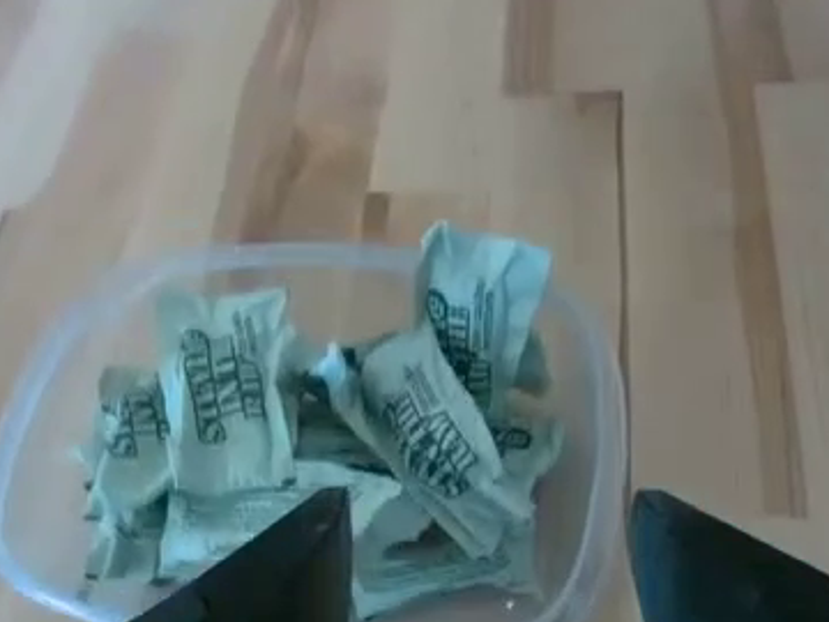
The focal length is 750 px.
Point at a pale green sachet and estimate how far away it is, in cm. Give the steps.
Pixel: (226, 335)
Edges: (166, 391), (279, 391)
Size in pixels = 279 − 166 = 113 px
Actual size ≈ 2.7 cm
Depth = focal length × actual size ÷ size in pixels = 750 × 2.7 ÷ 113 = 17.9 cm
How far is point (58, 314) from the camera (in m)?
0.26
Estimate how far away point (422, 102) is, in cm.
27.7
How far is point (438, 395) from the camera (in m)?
0.17
